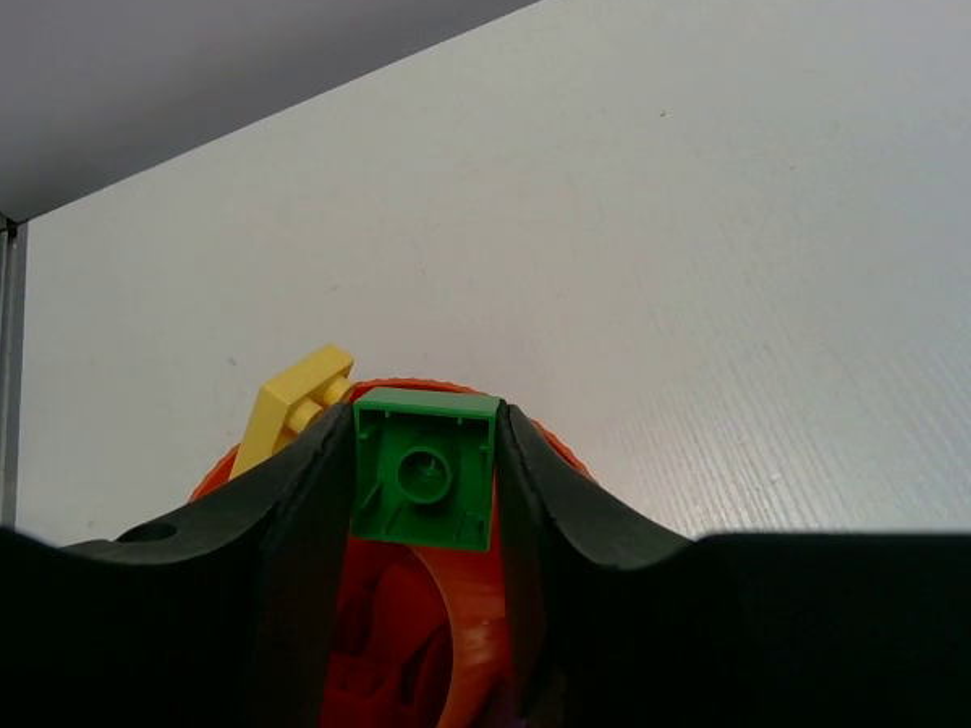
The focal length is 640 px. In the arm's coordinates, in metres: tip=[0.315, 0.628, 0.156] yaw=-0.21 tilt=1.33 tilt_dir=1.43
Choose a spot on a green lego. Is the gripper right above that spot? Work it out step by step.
Green lego: at (426, 444)
Going straight down, the gripper lands at: (426, 419)
Offset right in the image ≈ 0.003 m
Offset up in the image ≈ -0.009 m
Image right, in the arm's axes = (cos(yaw), sin(yaw)) = (cos(-0.21), sin(-0.21)) = (0.978, -0.208)
Image up, in the arm's axes = (-sin(yaw), cos(yaw)) = (0.208, 0.978)
Move = offset right × image right + offset up × image up = 0.003 × (0.978, -0.208) + (-0.009) × (0.208, 0.978) = (0.001, -0.009) m
Target = tip + move = (0.315, 0.628) + (0.001, -0.009) = (0.316, 0.619) m
Distance to move = √(0.001² + (-0.009)²) = 0.009 m
Lined up (within 0.02 m)? 0.009 < 0.02, so yes
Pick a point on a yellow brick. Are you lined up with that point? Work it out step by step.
Yellow brick: at (293, 397)
Going straight down, the gripper lands at: (426, 419)
Offset right in the image ≈ -0.037 m
Offset up in the image ≈ 0.010 m
Image right, in the arm's axes = (cos(yaw), sin(yaw)) = (cos(-0.21), sin(-0.21)) = (0.978, -0.208)
Image up, in the arm's axes = (-sin(yaw), cos(yaw)) = (0.208, 0.978)
Move = offset right × image right + offset up × image up = -0.037 × (0.978, -0.208) + 0.010 × (0.208, 0.978) = (-0.034, 0.017) m
Target = tip + move = (0.315, 0.628) + (-0.034, 0.017) = (0.281, 0.645) m
Distance to move = √((-0.034)² + 0.017²) = 0.038 m
Lined up (within 0.02 m)? 0.038 ≥ 0.02, so no
